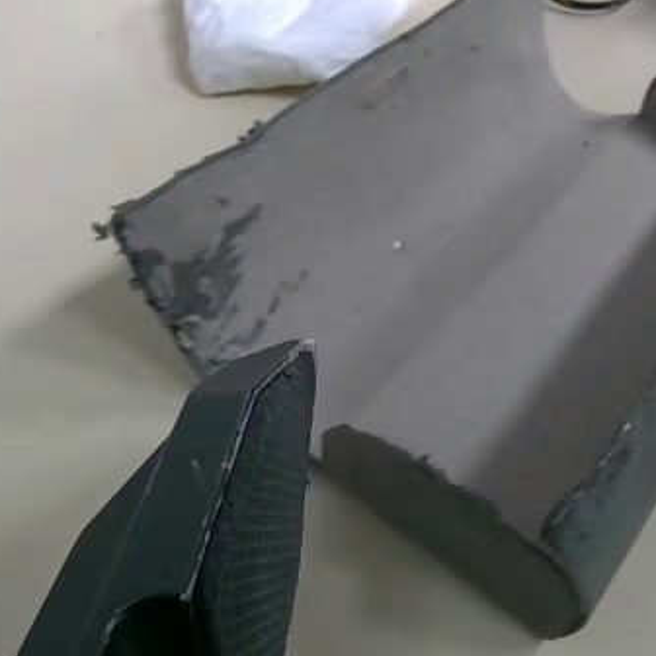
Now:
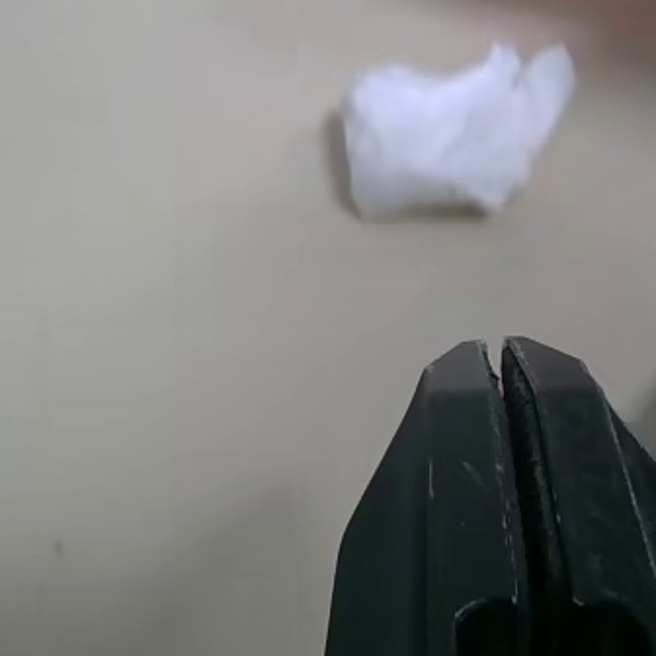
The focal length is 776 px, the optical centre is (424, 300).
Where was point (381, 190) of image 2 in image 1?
[221, 64]
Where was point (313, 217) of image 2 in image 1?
[147, 91]
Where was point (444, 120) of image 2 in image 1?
out of view
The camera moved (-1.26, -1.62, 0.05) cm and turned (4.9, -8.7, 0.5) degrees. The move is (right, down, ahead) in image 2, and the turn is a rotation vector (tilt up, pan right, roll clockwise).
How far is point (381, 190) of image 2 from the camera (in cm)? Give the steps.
In image 1: (221, 64)
Lens distortion: small
Without the rotation = (221, 64) rotated by (-4.9, 8.7, -0.5) degrees = (344, 141)
Parallax in y = 141 - 190 = -49 px
Pixels from centre = 141 - 300 = -159 px
Depth = (focal length * move down - pixels from centre * move ahead) / parallax = (776 * (-1.62) - (-159) * 0.05) / (-49) = (-1257.12 - (-7.95)) / (-49) = -1249.17 / (-49) = 25.5 cm
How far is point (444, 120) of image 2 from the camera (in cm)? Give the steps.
In image 1: out of view, so can't triangulate
Estimated depth ≈ 26.4 cm
